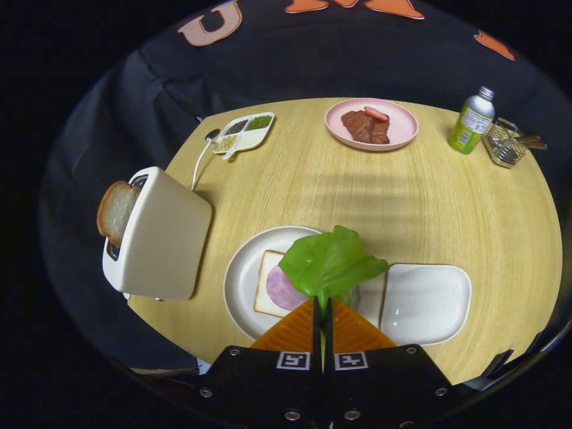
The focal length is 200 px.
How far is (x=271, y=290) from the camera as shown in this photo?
0.244 meters

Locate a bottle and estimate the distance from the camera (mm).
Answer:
(472, 121), 184 mm

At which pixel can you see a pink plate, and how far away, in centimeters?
[399, 128], 34.0 centimeters

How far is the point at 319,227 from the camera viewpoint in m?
0.295

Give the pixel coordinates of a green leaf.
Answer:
(330, 262)

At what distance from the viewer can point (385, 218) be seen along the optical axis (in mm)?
267

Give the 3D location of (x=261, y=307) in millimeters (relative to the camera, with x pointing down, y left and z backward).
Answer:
(146, 40, -244)

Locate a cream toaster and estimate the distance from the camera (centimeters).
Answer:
(160, 238), 24.6 centimeters

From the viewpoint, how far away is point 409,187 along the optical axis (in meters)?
0.277

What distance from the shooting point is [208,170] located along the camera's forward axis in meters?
0.453

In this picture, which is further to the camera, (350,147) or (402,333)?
(350,147)

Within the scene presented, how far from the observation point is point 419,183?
27.5 cm

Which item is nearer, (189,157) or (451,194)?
(451,194)

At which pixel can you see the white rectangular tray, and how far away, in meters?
(425, 301), 0.188 meters

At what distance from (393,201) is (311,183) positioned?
145mm

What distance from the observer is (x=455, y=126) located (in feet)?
0.796

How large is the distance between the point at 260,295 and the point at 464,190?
1.298 ft

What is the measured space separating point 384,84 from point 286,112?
1.039 ft

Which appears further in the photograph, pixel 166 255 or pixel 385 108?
pixel 385 108

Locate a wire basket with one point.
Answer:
(504,145)

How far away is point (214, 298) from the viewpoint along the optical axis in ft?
0.964

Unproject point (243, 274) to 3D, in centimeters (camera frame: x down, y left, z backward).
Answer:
(10.3, 6.9, -28.4)

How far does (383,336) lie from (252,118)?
595mm
